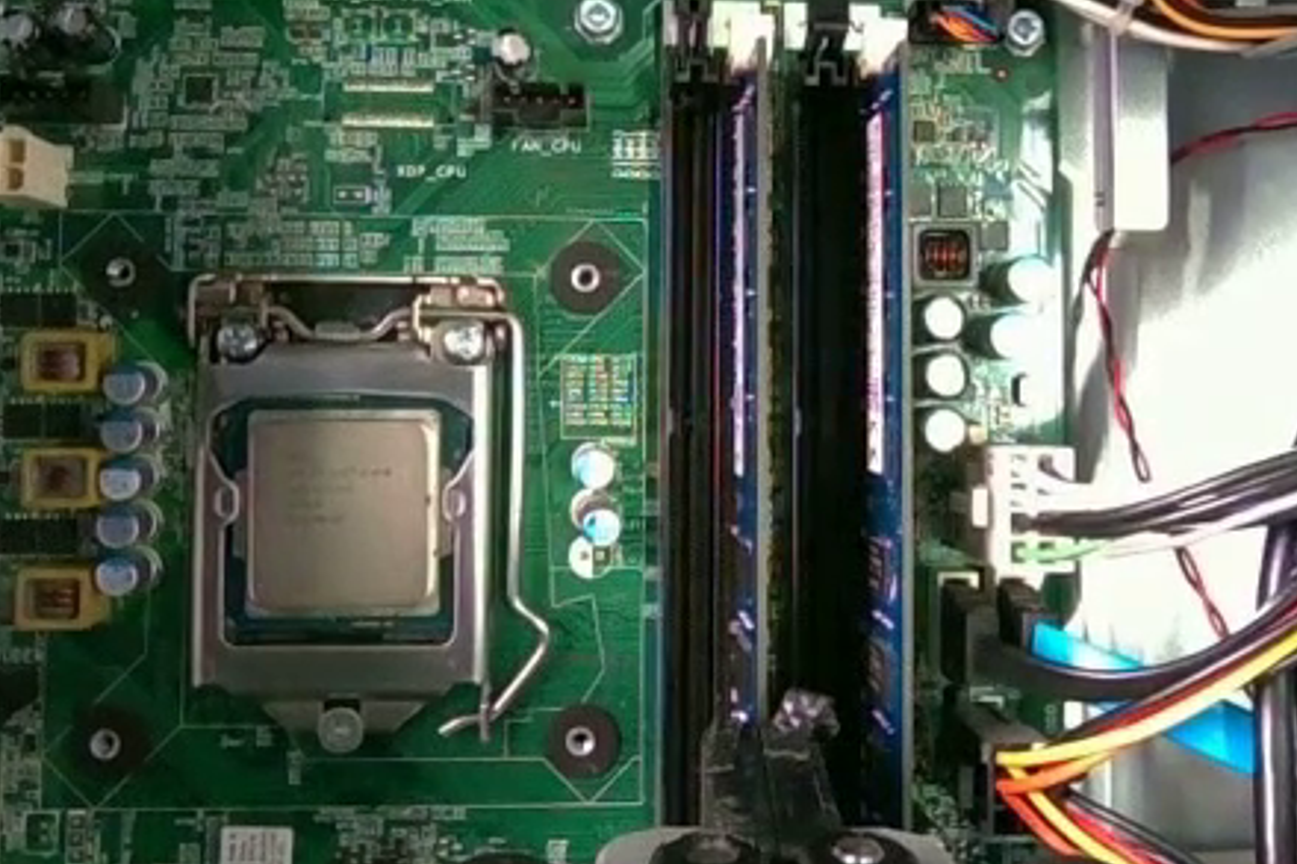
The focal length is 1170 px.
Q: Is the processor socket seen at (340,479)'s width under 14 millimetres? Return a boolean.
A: False
